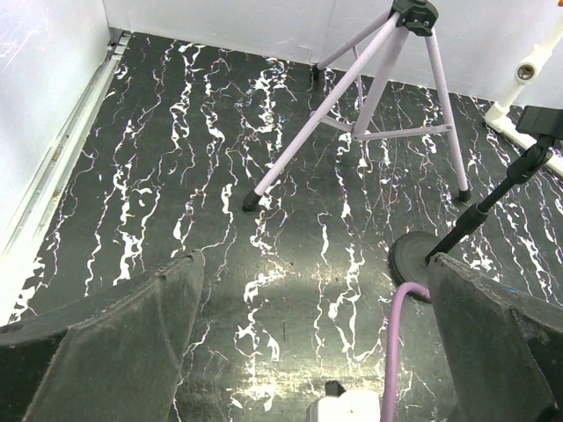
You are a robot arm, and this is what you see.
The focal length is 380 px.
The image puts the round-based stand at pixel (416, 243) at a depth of 56 cm.
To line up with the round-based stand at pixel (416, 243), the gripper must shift right.
